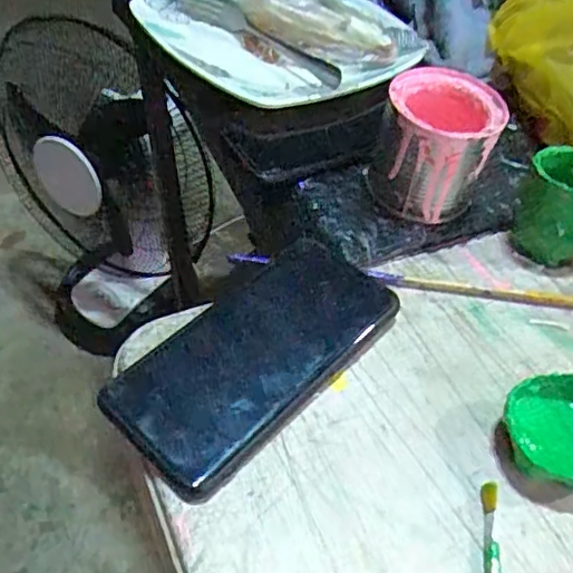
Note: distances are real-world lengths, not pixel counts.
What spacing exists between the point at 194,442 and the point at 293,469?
4.9 centimetres

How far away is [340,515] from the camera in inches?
11.86

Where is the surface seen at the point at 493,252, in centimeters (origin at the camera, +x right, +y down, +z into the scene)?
(13.4, -2.2, 42.7)

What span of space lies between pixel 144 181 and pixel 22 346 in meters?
0.42

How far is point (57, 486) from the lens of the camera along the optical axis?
3.613ft

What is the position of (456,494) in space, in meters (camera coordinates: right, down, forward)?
(0.079, 0.097, 0.313)

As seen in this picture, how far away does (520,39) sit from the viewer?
496 millimetres

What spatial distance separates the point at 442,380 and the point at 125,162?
0.90m

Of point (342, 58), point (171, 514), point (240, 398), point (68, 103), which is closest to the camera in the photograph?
point (171, 514)

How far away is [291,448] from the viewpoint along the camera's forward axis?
31.9 cm

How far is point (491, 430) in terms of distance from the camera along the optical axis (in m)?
0.34

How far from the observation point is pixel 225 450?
0.31m

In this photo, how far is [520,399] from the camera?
1.069ft

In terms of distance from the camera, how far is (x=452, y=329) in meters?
0.38

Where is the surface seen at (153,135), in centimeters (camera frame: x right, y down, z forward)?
(-21.8, -24.7, 105.4)

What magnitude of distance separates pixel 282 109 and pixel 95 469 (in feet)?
2.86

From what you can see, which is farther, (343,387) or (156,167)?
(156,167)

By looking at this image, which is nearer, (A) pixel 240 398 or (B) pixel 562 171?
(A) pixel 240 398

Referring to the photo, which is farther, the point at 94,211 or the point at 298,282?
the point at 94,211

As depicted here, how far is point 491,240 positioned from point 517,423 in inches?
6.05

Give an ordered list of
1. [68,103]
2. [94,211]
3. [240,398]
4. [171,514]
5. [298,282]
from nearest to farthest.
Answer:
[171,514], [240,398], [298,282], [68,103], [94,211]

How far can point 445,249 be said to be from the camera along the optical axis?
0.43 m

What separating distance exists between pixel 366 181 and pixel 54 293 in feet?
3.67
